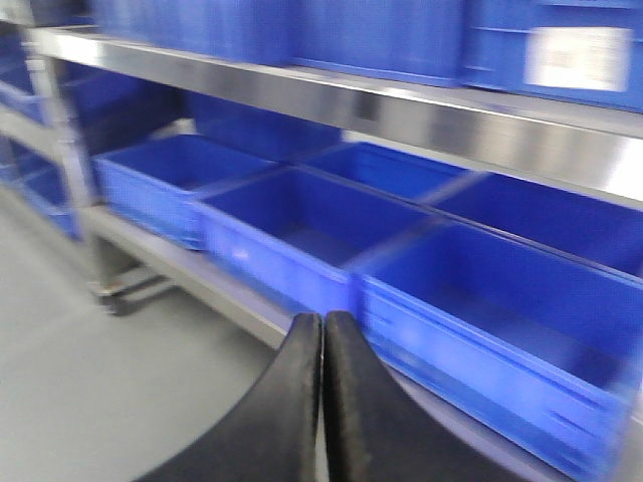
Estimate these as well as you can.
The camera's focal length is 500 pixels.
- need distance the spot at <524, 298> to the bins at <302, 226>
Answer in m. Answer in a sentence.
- The spot at <524, 298> and the bins at <302, 226> are 0.61 m apart.
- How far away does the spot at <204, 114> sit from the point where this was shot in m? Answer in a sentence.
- In this image, the depth of the spot at <204, 114> is roughly 1.60 m.
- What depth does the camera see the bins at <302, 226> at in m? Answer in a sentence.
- The camera sees the bins at <302, 226> at a depth of 1.38 m.
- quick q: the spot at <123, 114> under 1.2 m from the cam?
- No.
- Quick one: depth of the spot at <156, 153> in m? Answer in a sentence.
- The distance between the lens and the spot at <156, 153> is 1.56 m.
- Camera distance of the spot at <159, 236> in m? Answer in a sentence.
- Along the camera's viewing axis, the spot at <159, 236> is 1.34 m out.
